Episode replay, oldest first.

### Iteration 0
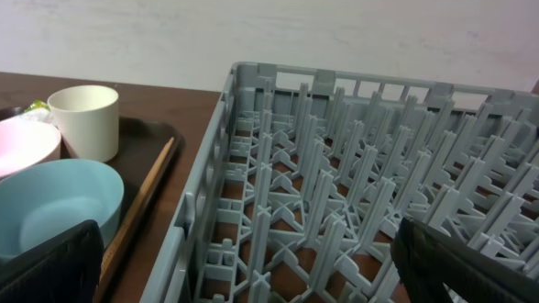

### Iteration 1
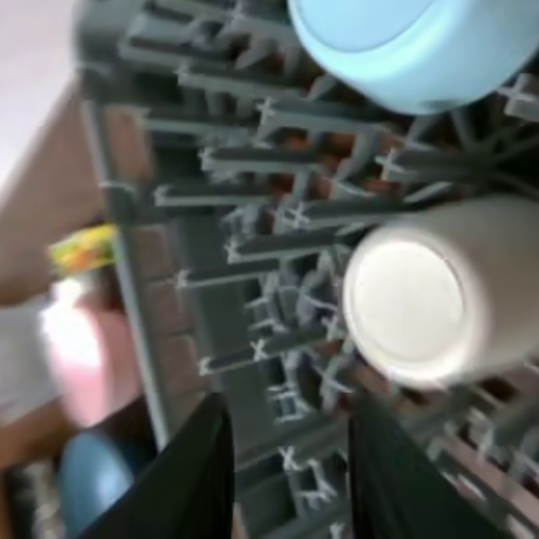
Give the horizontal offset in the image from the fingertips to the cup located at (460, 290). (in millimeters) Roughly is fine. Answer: 58 right
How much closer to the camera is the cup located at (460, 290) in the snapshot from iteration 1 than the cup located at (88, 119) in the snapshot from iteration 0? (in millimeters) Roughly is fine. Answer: 156
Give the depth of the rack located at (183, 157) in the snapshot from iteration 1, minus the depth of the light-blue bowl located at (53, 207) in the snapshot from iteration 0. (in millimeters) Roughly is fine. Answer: 108
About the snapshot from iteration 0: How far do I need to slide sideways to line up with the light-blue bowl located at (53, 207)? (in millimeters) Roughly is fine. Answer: 198 left
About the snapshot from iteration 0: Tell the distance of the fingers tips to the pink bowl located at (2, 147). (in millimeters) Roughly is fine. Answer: 399
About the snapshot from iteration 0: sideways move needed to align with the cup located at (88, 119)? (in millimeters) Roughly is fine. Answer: 174 left
